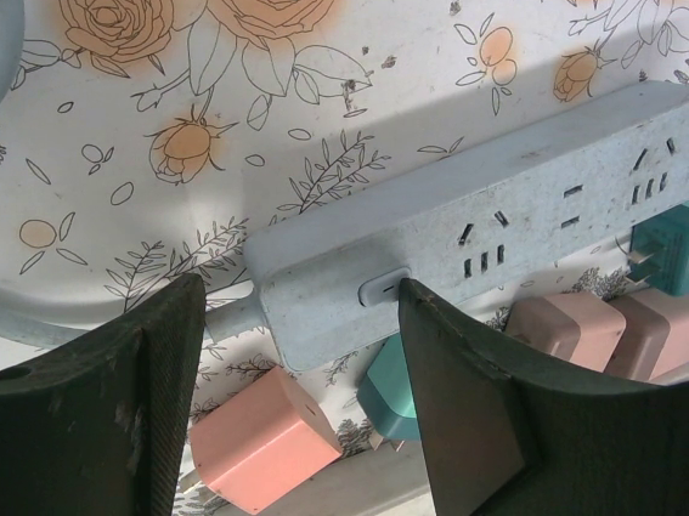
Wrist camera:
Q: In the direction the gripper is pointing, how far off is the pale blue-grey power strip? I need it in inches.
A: About 0.6 inches along the axis.
